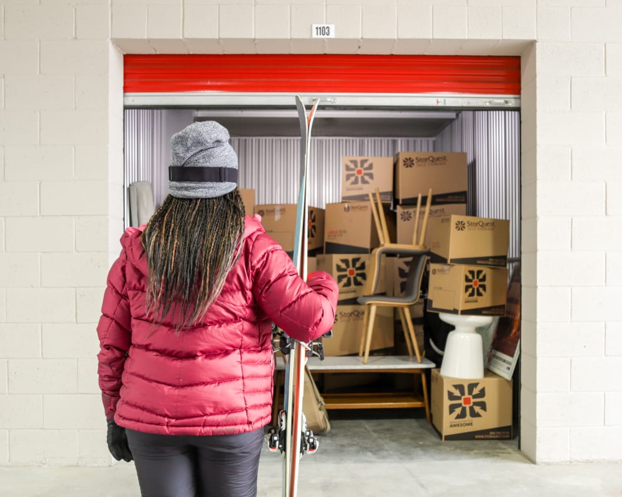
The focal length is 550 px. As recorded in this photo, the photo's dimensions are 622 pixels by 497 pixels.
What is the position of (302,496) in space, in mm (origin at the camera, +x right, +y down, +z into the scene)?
(-40, 1182, 2609)

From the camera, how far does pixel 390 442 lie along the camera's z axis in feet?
11.3

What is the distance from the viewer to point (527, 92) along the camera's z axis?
315 cm

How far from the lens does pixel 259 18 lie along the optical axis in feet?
9.76

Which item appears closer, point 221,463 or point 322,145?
point 221,463

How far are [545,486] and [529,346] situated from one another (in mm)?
751

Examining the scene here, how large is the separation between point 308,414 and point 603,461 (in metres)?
1.70

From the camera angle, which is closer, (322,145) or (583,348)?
(583,348)

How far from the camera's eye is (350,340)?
169 inches

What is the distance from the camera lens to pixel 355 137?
7.58m

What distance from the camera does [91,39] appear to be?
299 cm

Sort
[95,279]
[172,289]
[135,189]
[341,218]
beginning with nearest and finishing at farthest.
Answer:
1. [172,289]
2. [95,279]
3. [135,189]
4. [341,218]

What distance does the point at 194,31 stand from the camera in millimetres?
2973

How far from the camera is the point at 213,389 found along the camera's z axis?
125cm

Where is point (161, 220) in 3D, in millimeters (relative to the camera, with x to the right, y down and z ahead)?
(-352, -65, 1289)

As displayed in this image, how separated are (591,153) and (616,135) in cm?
17

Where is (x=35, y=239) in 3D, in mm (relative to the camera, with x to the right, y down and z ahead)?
(-1510, -49, 3002)

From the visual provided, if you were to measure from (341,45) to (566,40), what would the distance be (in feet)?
4.10

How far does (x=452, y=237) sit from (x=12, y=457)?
2885 mm

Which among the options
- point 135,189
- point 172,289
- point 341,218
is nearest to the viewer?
point 172,289

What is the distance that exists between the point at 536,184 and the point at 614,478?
1.57 m

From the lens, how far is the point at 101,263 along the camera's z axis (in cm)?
298
